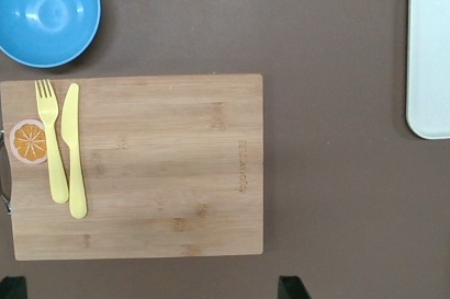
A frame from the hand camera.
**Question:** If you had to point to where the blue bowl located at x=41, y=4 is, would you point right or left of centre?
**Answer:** left

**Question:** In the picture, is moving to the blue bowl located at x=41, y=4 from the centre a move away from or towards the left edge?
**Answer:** towards

